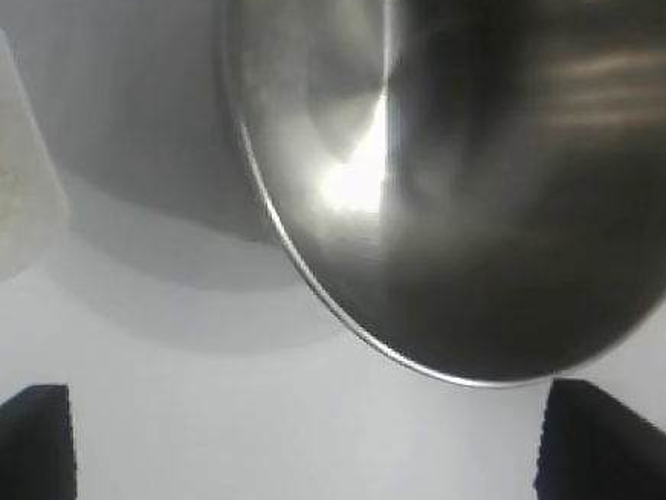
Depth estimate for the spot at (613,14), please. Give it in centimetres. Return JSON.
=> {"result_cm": 30.7}
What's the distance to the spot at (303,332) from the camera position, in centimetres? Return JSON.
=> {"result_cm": 35.0}
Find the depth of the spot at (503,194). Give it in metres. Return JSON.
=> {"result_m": 0.335}
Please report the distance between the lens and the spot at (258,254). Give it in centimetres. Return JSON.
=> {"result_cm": 33.4}
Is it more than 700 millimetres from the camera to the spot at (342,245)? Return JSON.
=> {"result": false}
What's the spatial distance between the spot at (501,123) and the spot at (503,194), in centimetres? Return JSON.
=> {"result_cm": 3.0}
